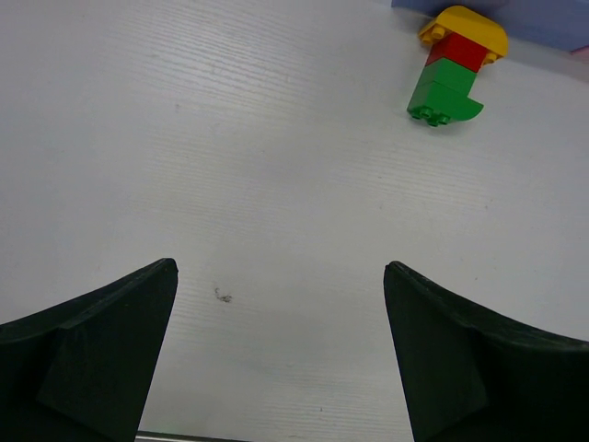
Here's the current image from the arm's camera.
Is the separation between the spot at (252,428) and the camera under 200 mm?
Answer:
no
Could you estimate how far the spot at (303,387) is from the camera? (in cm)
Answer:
about 33.4 cm
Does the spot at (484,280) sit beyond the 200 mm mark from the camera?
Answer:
yes
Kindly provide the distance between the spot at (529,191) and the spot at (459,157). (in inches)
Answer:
about 3.1 in
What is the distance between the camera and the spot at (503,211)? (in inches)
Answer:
about 13.0 in
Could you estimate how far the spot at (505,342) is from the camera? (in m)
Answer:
about 0.067 m
